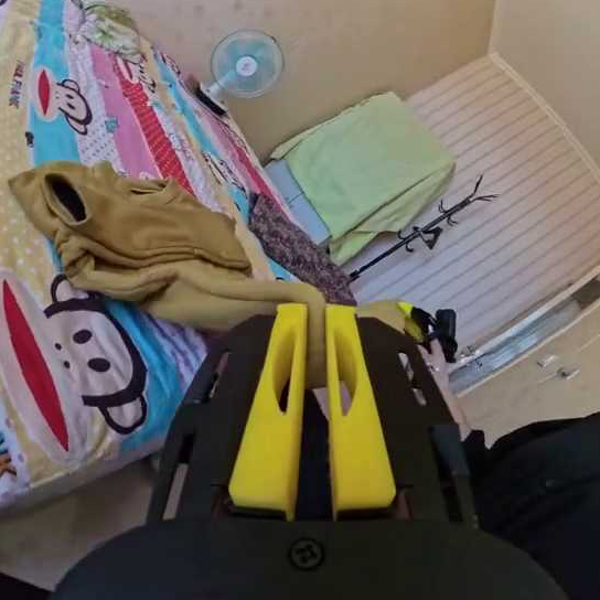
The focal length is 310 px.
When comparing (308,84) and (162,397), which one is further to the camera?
(308,84)

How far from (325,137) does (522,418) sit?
227.0 centimetres

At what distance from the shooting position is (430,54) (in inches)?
76.73

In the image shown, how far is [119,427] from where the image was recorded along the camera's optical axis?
0.938ft

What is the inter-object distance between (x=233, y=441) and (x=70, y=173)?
457 mm

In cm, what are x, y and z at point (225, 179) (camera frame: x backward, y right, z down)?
(-98.3, -25.1, -40.2)

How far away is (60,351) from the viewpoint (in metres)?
0.257

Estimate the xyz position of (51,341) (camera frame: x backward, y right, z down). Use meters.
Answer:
(-0.253, -0.250, 0.038)

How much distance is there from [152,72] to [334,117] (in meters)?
1.670

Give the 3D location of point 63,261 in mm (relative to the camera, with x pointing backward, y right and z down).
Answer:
(-306, -279, -47)

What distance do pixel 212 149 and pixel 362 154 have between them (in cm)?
150.2

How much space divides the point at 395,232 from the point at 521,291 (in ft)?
3.920

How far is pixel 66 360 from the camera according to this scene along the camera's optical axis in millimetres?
259

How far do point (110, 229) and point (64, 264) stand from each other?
106 millimetres

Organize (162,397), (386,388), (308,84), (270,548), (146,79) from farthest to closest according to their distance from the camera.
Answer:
1. (308,84)
2. (146,79)
3. (162,397)
4. (386,388)
5. (270,548)

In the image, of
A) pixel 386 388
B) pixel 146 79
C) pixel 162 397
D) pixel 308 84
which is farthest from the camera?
pixel 308 84

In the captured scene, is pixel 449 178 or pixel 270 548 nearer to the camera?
pixel 270 548

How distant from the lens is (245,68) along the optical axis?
4.241ft

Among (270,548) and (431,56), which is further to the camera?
(431,56)

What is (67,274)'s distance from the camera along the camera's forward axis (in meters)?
0.312

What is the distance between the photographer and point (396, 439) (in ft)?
0.229

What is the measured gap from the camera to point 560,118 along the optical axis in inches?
76.19

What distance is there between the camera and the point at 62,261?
12.05 inches
